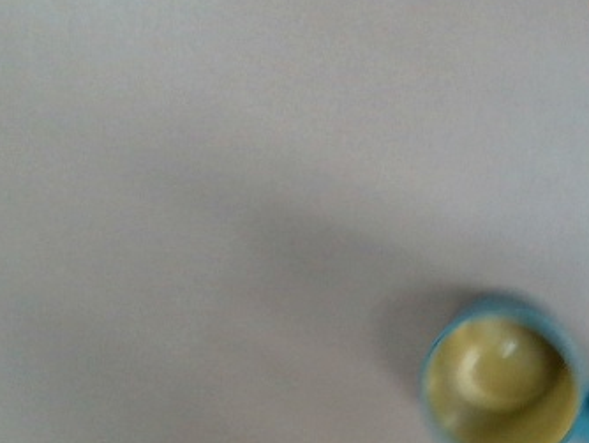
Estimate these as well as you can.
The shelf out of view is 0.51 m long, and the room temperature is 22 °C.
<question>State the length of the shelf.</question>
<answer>0.51 m</answer>
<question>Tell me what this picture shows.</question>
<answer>A blurry view from above of a cup with a blue outside and yellow inside, near the bottom right of a plain grey surface.</answer>
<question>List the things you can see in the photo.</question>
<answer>A cup and the plain grey surface it is on.</answer>
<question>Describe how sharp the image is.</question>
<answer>Blurry and grainy</answer>
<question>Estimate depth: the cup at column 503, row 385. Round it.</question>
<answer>41 centimeters</answer>
